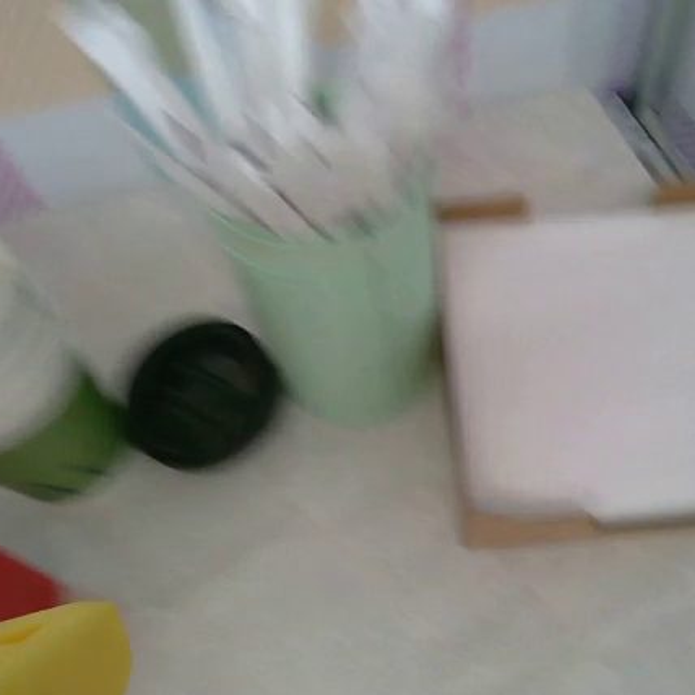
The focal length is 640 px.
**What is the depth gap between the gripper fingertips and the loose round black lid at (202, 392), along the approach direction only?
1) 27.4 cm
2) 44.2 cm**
1) 27.4 cm

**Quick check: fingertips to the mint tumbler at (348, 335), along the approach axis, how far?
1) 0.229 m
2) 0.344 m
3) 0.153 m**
1) 0.229 m

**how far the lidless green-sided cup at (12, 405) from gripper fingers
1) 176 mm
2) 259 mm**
2) 259 mm

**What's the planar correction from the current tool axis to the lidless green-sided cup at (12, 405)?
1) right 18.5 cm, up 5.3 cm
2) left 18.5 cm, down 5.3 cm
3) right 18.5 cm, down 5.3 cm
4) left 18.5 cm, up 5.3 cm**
2) left 18.5 cm, down 5.3 cm

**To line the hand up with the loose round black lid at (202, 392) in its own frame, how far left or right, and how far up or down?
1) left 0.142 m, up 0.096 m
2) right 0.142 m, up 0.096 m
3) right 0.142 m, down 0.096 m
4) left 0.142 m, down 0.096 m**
4) left 0.142 m, down 0.096 m

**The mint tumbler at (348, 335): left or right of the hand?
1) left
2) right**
1) left

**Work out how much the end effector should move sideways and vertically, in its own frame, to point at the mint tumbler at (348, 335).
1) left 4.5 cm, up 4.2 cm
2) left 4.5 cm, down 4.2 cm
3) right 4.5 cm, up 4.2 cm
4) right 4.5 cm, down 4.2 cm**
2) left 4.5 cm, down 4.2 cm

